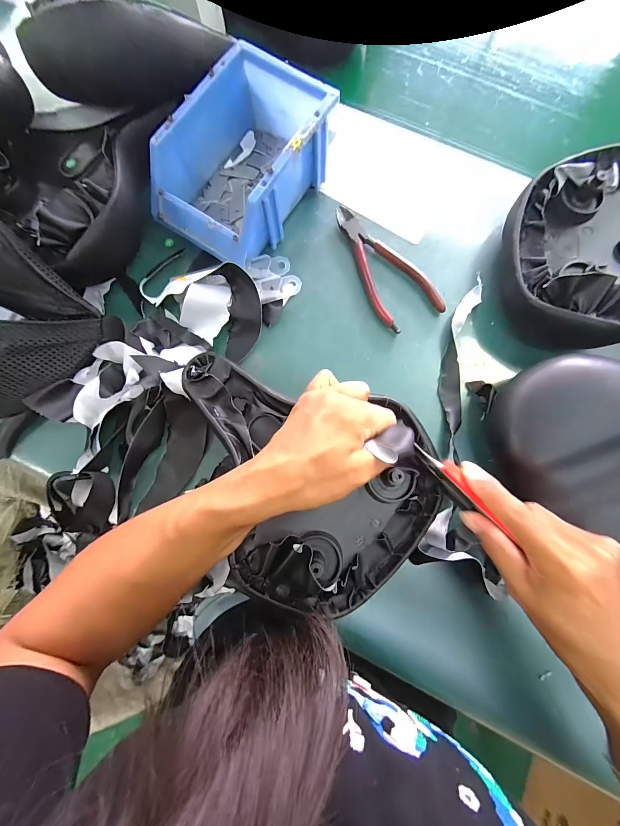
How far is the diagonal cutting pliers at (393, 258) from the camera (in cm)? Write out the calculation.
Edge pixels: (337, 207), (444, 312)
True size across the view ≈ 16.2 cm
Apparent size = √((444 - 337)² + (312 - 207)²) = 150 px
Focal length ≈ 320 px
Depth = focal length × true size / apparent size = 320 × 16.2 / 150 = 34.6 cm
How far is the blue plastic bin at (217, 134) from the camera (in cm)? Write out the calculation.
Edge pixels: (304, 72), (183, 237)
True size across the view ≈ 20.6 cm
Apparent size = √((304 - 183)² + (237 - 72)²) = 205 px
Depth = focal length × true size / apparent size = 320 × 20.6 / 205 = 32.2 cm
